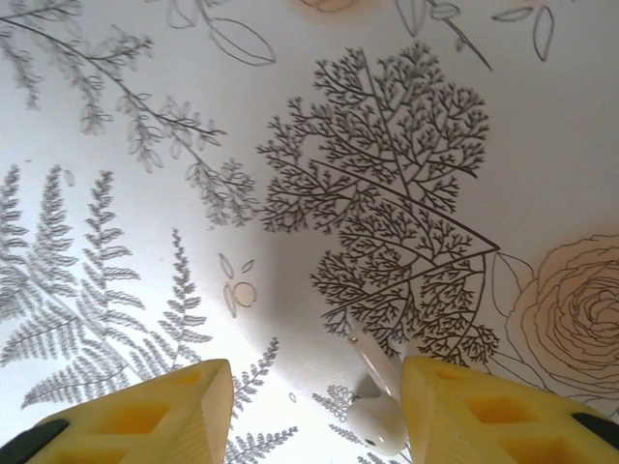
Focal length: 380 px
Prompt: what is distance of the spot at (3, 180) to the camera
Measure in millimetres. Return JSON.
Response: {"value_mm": 127}

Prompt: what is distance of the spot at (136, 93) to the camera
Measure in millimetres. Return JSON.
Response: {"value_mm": 108}

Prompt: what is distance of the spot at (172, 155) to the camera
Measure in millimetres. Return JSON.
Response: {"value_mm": 108}

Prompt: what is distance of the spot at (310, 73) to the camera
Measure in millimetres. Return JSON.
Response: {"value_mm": 94}

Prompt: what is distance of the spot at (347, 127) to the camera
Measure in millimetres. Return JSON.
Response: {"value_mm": 93}

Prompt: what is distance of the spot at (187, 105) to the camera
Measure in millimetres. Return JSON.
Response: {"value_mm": 104}

